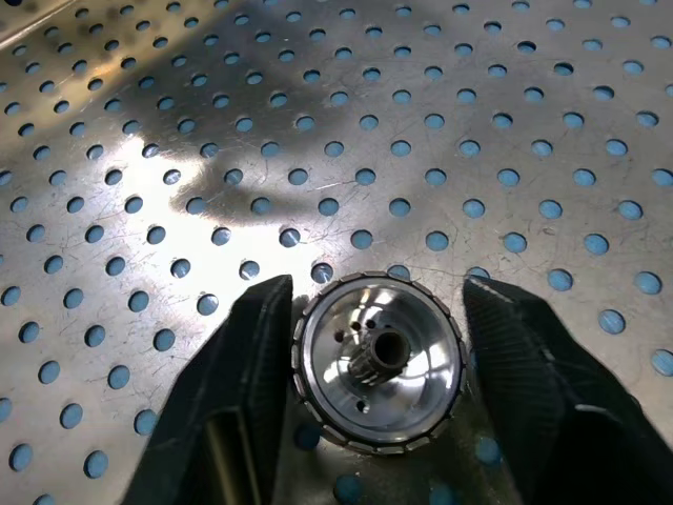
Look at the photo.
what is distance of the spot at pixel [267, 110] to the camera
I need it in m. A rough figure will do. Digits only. 0.15
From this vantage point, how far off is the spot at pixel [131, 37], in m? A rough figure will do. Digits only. 0.17
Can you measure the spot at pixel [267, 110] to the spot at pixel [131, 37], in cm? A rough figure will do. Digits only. 8
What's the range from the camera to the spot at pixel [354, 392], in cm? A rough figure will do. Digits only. 9
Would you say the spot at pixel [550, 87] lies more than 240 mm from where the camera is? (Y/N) N
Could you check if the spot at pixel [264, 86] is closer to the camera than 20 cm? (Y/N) Y
